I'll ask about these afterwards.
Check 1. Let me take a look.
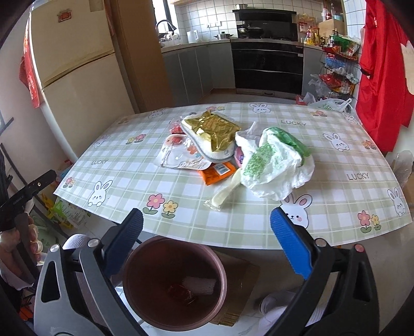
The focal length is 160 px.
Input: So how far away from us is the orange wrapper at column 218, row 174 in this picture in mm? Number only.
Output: 353
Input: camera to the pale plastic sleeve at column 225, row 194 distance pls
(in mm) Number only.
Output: 300
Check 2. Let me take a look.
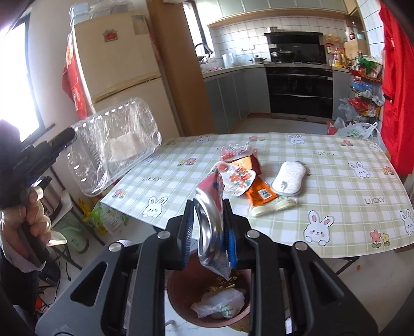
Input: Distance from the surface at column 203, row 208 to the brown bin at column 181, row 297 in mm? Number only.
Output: 476
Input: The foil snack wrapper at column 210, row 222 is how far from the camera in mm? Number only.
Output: 95
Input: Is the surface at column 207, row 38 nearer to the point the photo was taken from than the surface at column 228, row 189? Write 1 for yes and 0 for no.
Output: 0
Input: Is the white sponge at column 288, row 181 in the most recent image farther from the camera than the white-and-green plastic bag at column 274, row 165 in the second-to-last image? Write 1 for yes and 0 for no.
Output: 1
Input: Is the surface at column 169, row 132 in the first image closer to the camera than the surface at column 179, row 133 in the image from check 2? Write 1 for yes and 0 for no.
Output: 1
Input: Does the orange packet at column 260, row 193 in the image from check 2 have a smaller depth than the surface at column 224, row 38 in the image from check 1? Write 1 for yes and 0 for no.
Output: 1
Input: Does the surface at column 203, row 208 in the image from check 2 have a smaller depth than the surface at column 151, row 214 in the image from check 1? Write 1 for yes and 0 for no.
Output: 1
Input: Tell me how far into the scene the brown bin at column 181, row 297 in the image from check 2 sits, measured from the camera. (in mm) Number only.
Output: 367
